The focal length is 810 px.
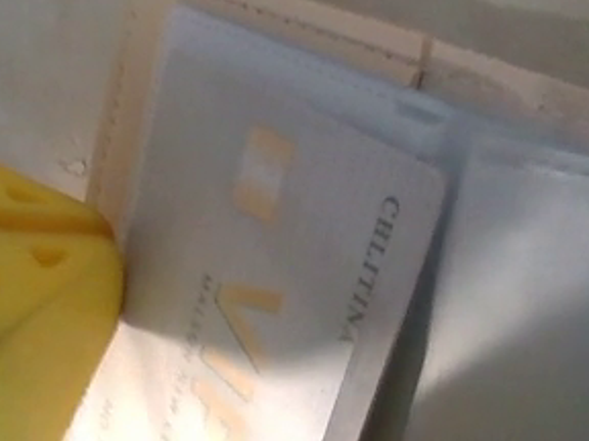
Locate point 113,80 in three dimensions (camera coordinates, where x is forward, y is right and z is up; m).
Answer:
(0.136, -0.030, 0.023)

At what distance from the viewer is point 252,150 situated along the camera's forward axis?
112 mm

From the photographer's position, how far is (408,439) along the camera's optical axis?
9.5 centimetres

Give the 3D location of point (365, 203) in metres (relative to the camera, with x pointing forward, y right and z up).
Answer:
(0.098, 0.009, 0.002)

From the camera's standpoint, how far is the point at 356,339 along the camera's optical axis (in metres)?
0.099

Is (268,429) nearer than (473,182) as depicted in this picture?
No

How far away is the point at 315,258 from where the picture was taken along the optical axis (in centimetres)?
10.3

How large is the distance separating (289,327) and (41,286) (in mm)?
33

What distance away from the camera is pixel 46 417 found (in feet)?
0.354

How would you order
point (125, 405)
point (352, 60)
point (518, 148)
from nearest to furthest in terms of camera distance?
1. point (518, 148)
2. point (352, 60)
3. point (125, 405)

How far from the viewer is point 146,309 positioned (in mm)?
131

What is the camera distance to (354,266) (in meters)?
0.099

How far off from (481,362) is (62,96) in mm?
91

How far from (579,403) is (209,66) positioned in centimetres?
7.1

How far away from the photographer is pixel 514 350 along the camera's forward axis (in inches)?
3.36

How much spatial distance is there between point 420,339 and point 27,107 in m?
0.092

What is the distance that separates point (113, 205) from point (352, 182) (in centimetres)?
5.4

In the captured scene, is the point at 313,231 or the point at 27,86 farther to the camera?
the point at 27,86

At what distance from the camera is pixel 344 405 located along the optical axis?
101 millimetres

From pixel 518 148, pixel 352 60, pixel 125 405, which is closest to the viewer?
pixel 518 148

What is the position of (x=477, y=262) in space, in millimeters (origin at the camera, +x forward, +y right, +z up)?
(88, 20, -5)

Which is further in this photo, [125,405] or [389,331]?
[125,405]

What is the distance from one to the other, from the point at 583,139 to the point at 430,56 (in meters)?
0.023
